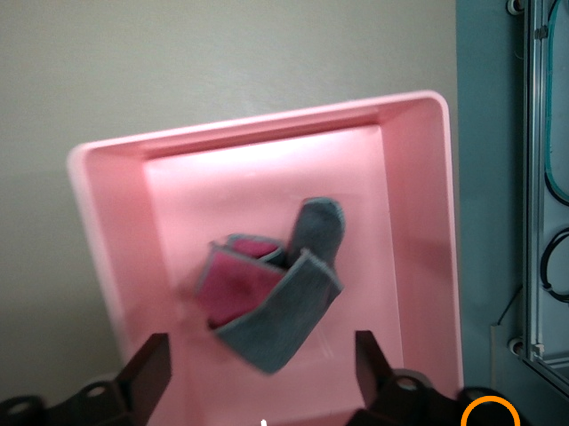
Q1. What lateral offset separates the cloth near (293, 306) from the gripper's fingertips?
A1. 1.8 cm right

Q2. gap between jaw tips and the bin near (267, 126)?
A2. 14.2 cm

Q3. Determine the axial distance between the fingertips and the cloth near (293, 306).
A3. 12.6 cm

